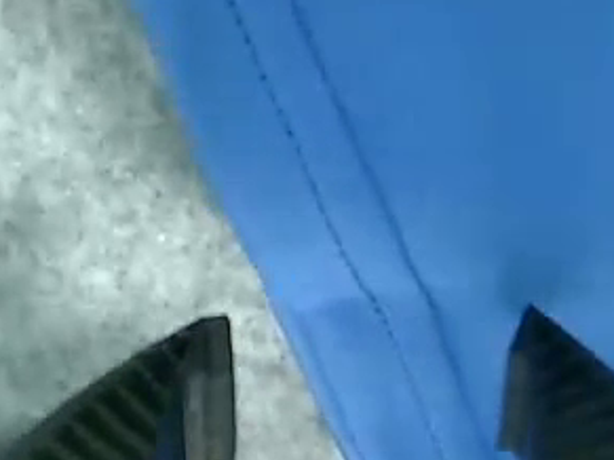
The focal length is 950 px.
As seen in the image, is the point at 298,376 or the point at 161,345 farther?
the point at 298,376

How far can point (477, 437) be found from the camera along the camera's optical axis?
15.4cm

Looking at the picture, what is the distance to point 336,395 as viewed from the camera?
150mm

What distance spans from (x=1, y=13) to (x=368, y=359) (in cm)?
7.3

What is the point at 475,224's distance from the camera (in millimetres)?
138

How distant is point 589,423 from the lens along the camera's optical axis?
10.7 centimetres

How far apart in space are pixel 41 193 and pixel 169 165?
0.02 meters

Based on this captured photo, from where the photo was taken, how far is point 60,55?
12.6 centimetres

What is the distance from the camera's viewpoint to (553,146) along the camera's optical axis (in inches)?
5.24

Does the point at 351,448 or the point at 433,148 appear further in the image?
the point at 351,448

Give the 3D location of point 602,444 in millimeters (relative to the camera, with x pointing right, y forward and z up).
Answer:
(31, 103, -23)

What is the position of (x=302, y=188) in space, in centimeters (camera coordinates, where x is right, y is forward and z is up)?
(-0.1, 13.4, 0.6)

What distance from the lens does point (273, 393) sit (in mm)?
153

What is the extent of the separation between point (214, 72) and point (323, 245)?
3.0cm

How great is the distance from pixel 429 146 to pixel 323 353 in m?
0.04

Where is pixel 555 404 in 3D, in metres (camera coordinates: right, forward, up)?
(0.028, 0.111, -0.020)

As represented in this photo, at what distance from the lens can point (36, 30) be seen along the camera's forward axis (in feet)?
0.41

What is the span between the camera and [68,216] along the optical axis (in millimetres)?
137

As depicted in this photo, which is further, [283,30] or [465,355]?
[465,355]

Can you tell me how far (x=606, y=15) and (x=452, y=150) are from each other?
2.7 centimetres
